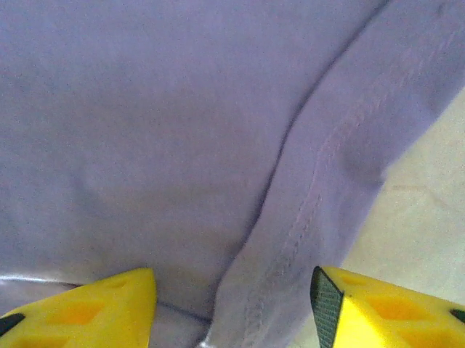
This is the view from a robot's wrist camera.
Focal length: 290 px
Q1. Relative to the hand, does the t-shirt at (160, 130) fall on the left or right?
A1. left

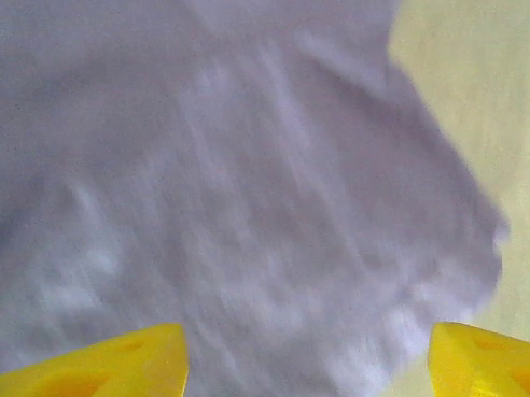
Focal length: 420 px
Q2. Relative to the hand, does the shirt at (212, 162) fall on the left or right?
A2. left

